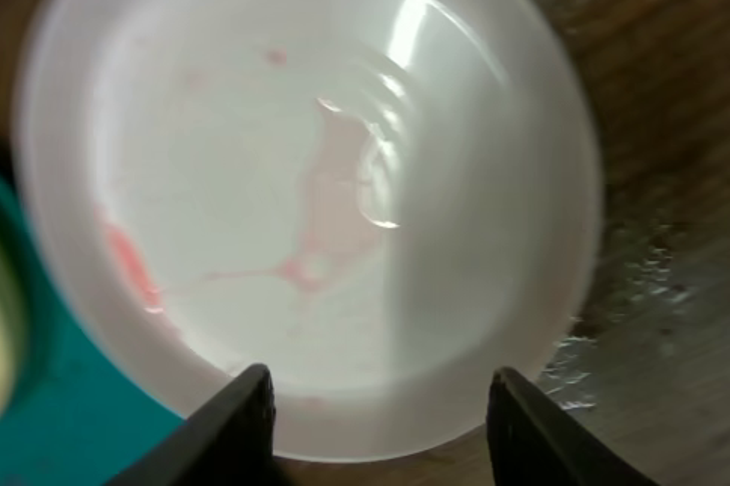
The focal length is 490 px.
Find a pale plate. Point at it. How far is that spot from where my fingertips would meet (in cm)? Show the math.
Where the fingertips would meet: pixel (377, 392), depth ≈ 9.5 cm
Pale plate: pixel (308, 141), depth ≈ 16.1 cm
Ahead = object depth - fingertip depth = 16.1 - 9.5 = 6.6 cm
Right of the fingertips ≈ -2.3 cm
Down from the fingertips ≈ -5.8 cm
Straight-line distance = √(ahead² + right² + down²) = √(6.6² + (-2.3)² + (-5.8)²) = 9.1 cm
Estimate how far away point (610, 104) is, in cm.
14.3
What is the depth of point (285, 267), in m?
0.18
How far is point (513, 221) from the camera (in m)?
0.15
